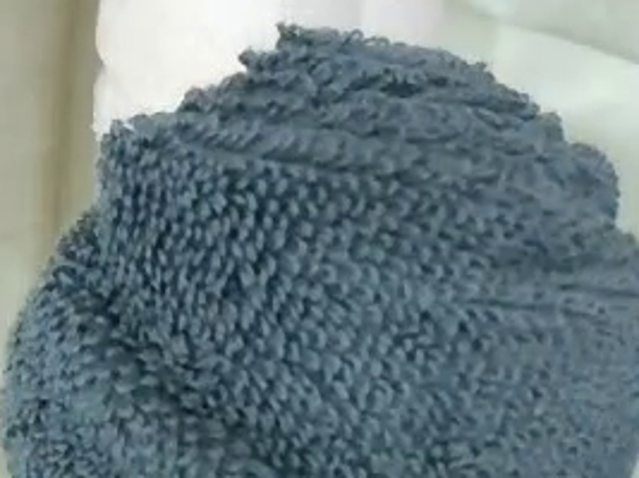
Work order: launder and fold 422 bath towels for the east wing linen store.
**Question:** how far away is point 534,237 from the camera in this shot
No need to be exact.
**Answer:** 85 millimetres

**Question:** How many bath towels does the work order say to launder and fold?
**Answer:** The work order calls for 422 bath towels.

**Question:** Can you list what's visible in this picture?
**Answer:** A blue-grey looped-pile cloth, a bright white object behind it, and a pale background

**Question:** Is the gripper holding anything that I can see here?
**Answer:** No gripper is visible, so it can't be told

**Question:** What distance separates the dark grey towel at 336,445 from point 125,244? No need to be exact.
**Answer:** 29 millimetres

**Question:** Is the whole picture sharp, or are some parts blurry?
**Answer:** The image is rather soft overall, with the background blurry and the fabric's loops clearer than the rest.

